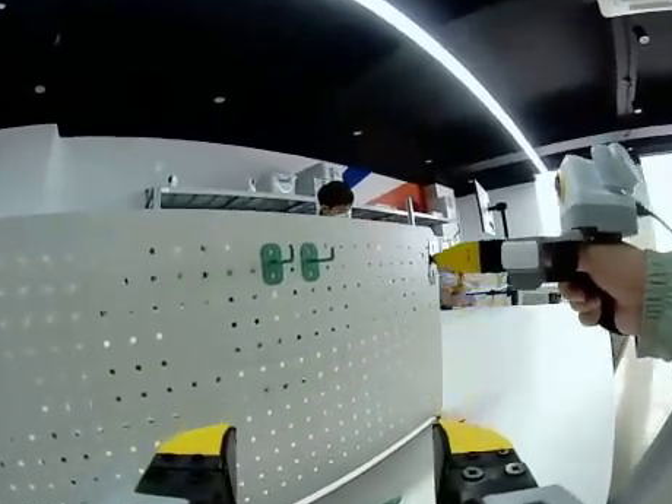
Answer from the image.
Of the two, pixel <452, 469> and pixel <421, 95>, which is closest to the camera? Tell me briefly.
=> Closer: pixel <452, 469>
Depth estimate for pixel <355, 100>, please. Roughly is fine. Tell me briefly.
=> It's about 282 cm away.
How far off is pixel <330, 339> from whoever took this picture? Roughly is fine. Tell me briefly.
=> Close to 37 cm.
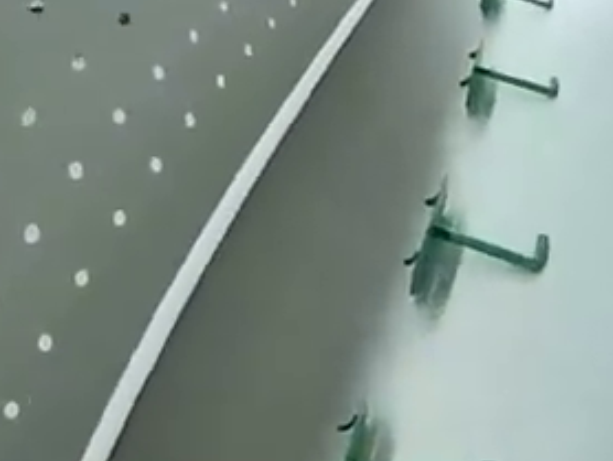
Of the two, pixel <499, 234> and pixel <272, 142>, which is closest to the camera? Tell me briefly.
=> Closer: pixel <499, 234>
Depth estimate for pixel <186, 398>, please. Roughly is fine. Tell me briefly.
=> It's about 16 cm away.
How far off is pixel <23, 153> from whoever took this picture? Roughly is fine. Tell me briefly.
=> Close to 12 cm.
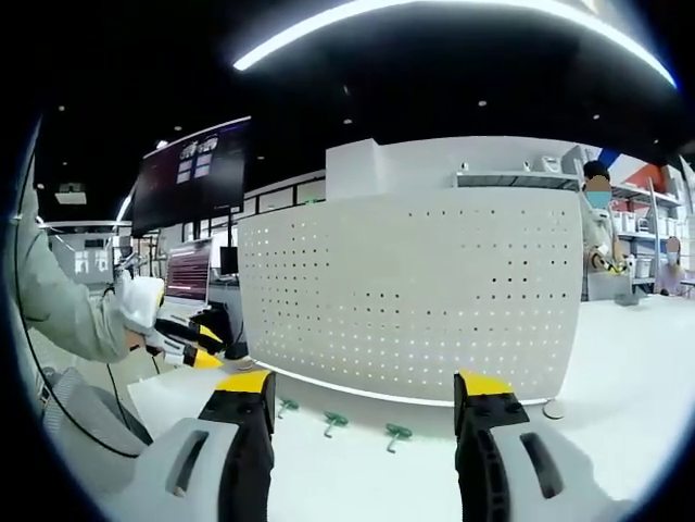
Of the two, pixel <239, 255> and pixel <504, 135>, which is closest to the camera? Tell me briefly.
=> Closer: pixel <239, 255>
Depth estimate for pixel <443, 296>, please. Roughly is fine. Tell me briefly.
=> It's about 34 cm away.
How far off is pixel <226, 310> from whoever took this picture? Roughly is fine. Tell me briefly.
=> Close to 233 cm.
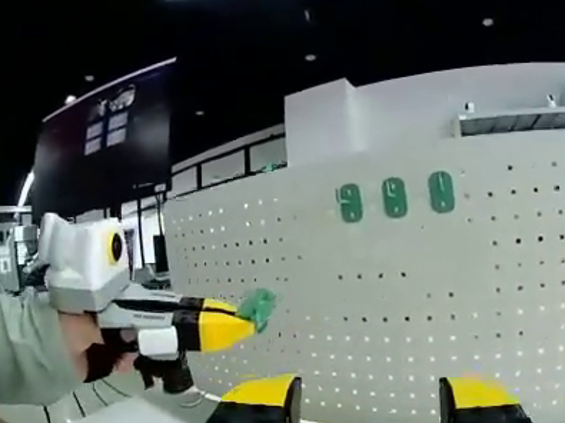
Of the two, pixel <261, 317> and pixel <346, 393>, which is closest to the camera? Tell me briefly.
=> Closer: pixel <261, 317>
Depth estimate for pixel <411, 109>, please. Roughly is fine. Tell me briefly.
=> It's about 263 cm away.
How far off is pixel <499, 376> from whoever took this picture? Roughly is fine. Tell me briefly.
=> Close to 23 cm.
